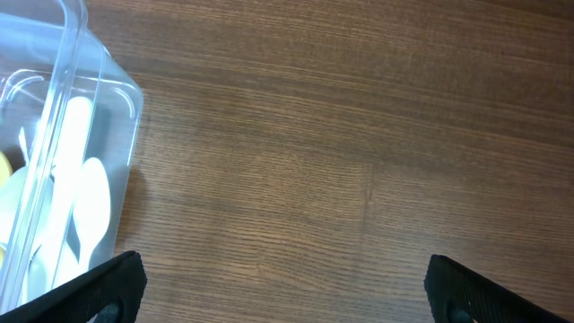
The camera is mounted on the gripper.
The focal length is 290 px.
Operator: Which lies at a shorter distance from the camera: the spot at pixel 65,45 or the spot at pixel 166,190?
Robot: The spot at pixel 65,45.
Operator: How far does the camera sit from the spot at pixel 416,98?
Robot: 24.3 centimetres.
Operator: How far from the spot at pixel 131,31 is the spot at pixel 416,98?
Robot: 24.4 centimetres.
Operator: In this picture, how far from the camera is the spot at pixel 152,27?
Robot: 24.0 centimetres.
